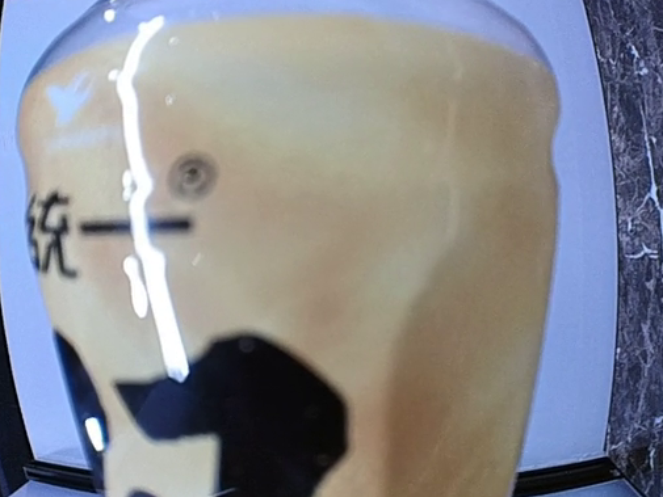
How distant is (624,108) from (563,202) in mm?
148

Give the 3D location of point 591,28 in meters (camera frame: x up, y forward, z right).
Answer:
(0.301, 0.494, 0.355)

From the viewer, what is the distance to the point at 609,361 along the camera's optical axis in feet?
1.758

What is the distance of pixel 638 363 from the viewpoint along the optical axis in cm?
44.5

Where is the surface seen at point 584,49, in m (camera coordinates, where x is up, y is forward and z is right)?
(0.278, 0.516, 0.352)

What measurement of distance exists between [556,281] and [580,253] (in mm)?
51

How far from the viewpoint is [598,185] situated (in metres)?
0.526

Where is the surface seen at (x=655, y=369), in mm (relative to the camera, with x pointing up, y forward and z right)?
(-133, 409, 371)

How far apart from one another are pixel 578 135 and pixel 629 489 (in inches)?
19.51

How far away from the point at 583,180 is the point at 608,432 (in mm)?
344

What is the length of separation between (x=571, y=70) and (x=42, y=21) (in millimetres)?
811

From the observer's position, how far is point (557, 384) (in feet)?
1.791

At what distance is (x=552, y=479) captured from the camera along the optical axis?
52.7cm

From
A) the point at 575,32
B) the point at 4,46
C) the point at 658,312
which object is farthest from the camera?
the point at 4,46

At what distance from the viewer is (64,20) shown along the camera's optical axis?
0.567 meters

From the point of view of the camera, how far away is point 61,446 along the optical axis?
2.007ft

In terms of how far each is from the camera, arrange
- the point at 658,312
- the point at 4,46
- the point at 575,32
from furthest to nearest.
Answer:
1. the point at 4,46
2. the point at 575,32
3. the point at 658,312

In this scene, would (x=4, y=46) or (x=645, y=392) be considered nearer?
(x=645, y=392)

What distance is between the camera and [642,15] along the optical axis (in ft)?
1.207

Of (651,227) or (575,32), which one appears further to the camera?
(575,32)

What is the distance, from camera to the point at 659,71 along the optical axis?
36.4 cm

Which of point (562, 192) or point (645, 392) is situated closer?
point (645, 392)

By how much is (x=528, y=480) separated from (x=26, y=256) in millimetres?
821
